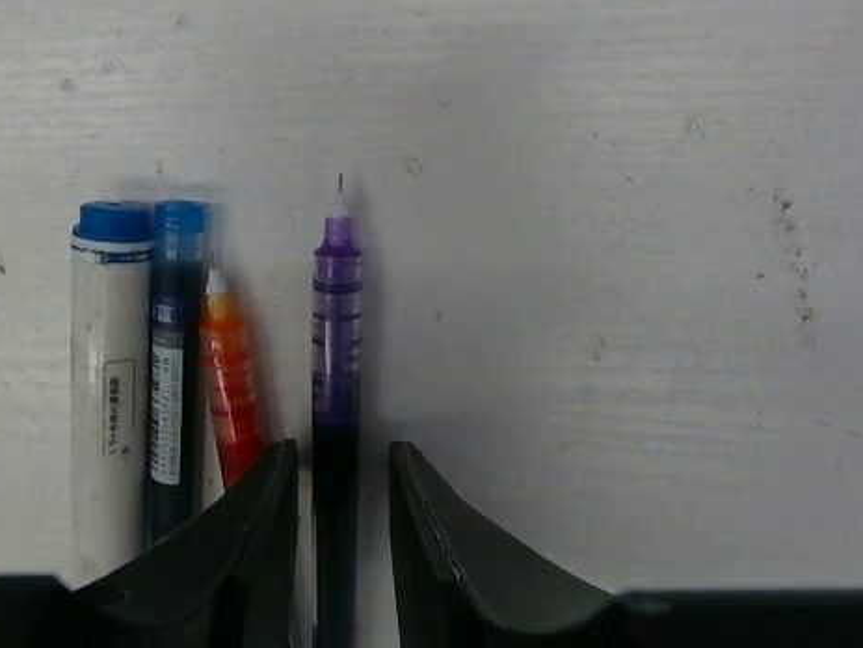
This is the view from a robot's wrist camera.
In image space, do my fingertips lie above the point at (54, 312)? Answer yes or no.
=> No.
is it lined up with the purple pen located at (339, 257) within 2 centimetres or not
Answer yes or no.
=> no
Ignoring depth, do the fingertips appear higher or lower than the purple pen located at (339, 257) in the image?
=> The fingertips are lower in the image.
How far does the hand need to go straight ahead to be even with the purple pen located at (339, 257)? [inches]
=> Close to 0.6 inches.
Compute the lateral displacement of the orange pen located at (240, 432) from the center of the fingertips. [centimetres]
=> My estimate is 2.0 centimetres left.
